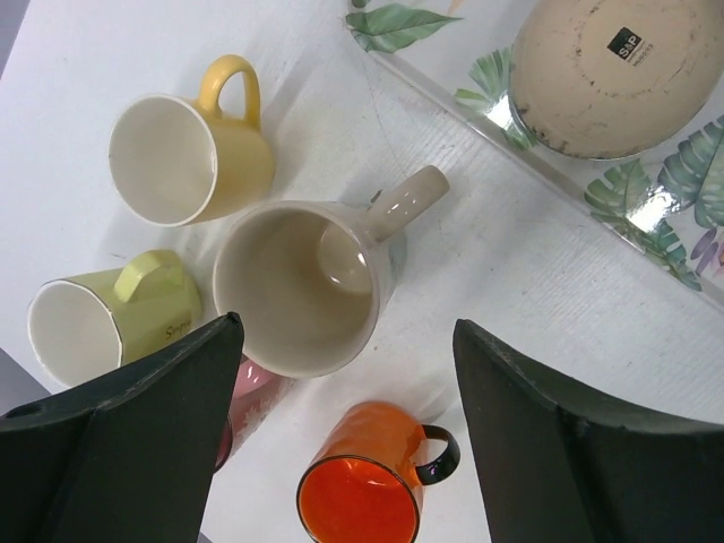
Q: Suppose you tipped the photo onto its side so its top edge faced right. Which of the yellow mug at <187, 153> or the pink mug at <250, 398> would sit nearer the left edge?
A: the pink mug
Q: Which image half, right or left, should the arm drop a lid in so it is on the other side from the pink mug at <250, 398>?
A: right
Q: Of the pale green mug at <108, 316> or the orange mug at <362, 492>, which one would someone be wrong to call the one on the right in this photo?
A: the pale green mug
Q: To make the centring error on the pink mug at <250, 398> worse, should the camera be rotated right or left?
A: right
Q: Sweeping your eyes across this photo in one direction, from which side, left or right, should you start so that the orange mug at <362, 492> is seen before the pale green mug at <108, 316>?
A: right
